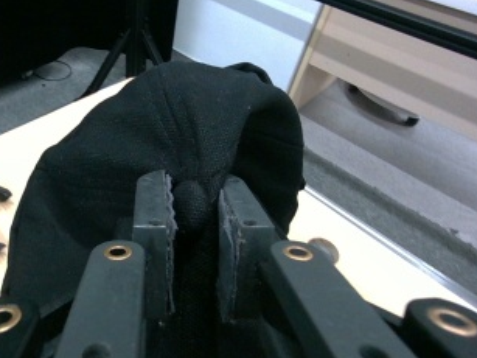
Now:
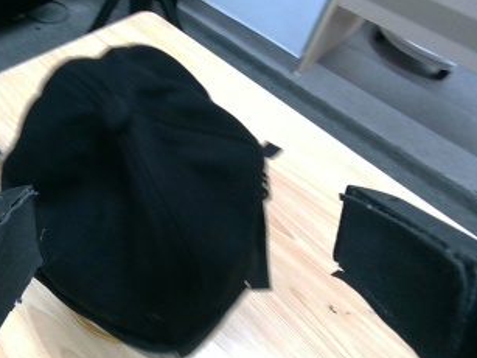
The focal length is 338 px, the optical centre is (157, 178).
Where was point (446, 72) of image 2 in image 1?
[415, 120]
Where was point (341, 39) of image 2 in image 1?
[318, 91]
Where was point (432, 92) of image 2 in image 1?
[404, 137]
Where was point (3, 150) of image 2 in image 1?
[14, 192]
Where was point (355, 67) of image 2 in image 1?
[332, 116]
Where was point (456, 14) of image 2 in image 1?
[407, 73]
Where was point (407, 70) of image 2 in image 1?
[380, 118]
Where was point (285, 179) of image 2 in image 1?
hidden
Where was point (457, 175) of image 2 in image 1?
[431, 213]
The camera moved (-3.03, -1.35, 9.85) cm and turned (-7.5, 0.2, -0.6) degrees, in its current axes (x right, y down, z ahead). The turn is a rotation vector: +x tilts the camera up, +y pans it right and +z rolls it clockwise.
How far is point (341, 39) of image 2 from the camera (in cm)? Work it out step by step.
In image 1: (318, 91)
Lens distortion: small
With the camera's turn undone = (318, 91) rotated by (7.5, -0.2, 0.6) degrees = (325, 44)
Parallax in x = 325 − 341 = -16 px
Pixels from centre = 325 − 157 = 168 px
Depth = (focal length × move right − pixels from centre × move ahead) ÷ parallax = (338 × (-3.03) − 168 × 9.85) ÷ (-16) = (-1024.14 − 1654.8) ÷ (-16) = -2678.94 ÷ (-16) = 167.4 cm
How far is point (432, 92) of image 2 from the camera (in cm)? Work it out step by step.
In image 1: (404, 137)
Lens distortion: small
With the camera's turn undone = (404, 137) rotated by (7.5, -0.2, 0.6) degrees = (409, 94)
Parallax in x = 409 − 432 = -23 px
Pixels from centre = 409 − 157 = 252 px
Depth = (focal length × move right − pixels from centre × move ahead) ÷ parallax = (338 × (-3.03) − 252 × 9.85) ÷ (-23) = (-1024.14 − 2482.2) ÷ (-23) = -3506.34 ÷ (-23) = 152.4 cm
